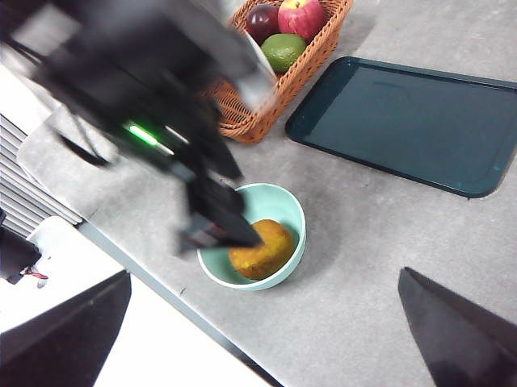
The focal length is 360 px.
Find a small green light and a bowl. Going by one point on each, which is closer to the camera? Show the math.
Small green light: pixel (137, 131), depth ~ 22.6 cm
Bowl: pixel (268, 201), depth ~ 42.0 cm
Compare the depths: 22.6 < 42.0
Closer: small green light
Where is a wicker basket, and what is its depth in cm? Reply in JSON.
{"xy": [243, 125], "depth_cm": 46.3}
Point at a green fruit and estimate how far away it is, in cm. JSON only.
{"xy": [283, 48], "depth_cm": 52.5}
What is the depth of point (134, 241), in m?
0.499
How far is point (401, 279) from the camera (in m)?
0.121
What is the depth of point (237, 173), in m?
0.287
